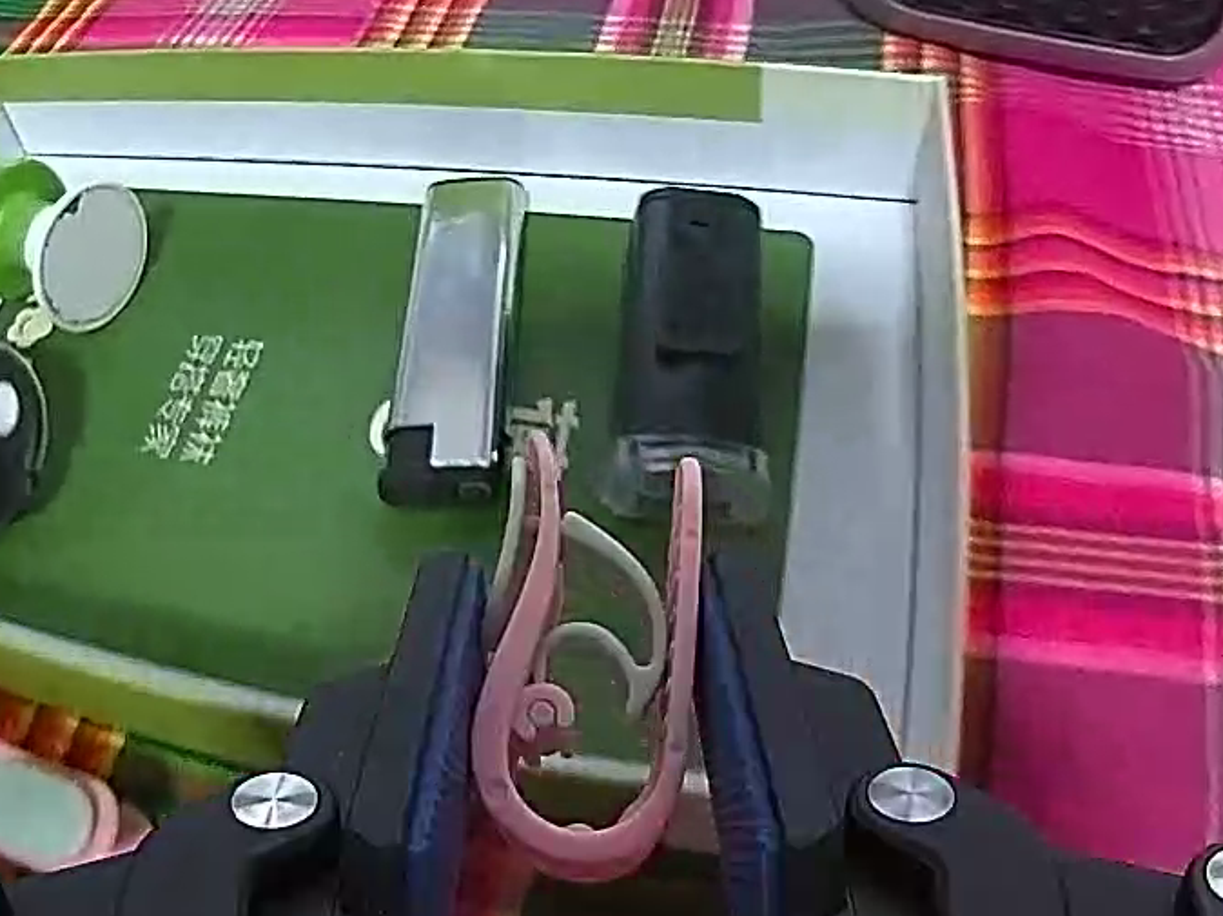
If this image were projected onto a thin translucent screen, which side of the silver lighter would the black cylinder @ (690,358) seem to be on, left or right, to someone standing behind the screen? left
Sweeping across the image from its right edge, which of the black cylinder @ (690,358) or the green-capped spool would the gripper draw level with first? the black cylinder
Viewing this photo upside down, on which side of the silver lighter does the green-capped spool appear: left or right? right
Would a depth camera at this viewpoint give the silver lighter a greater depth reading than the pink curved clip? yes
